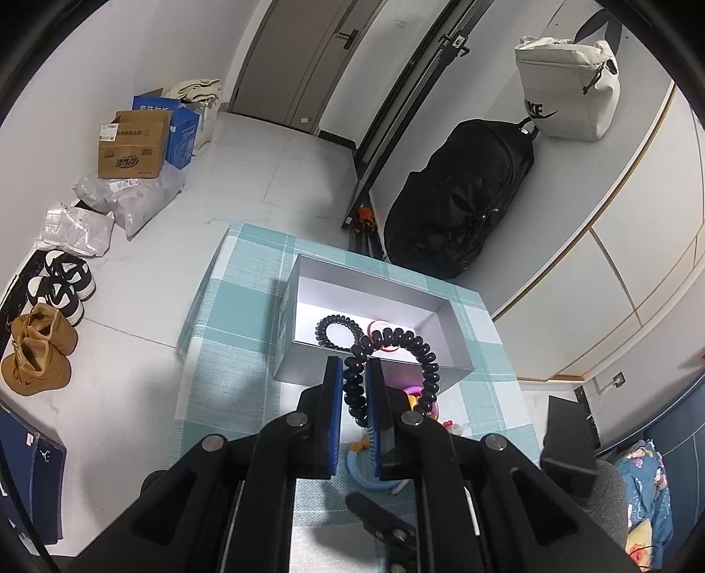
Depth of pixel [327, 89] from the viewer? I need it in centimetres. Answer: Close to 177.7 cm.
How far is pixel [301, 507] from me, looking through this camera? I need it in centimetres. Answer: That's 15.4 cm.
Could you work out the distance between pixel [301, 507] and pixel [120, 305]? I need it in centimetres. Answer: Approximately 72.6 cm.
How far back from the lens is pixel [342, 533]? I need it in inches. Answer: 5.8 in from the camera.
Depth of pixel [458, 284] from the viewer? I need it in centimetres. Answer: Its depth is about 66.4 cm.
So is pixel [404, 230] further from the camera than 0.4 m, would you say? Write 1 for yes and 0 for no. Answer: 1
